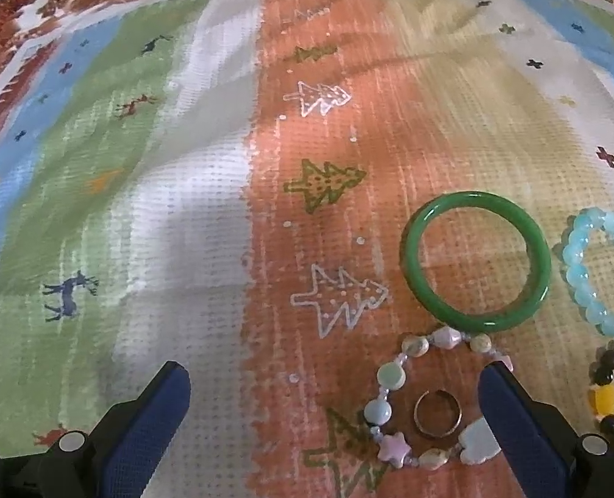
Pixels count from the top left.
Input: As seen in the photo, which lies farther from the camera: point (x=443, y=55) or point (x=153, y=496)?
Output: Point (x=443, y=55).
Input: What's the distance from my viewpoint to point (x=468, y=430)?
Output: 12.4 centimetres.
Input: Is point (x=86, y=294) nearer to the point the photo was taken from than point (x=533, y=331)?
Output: No.
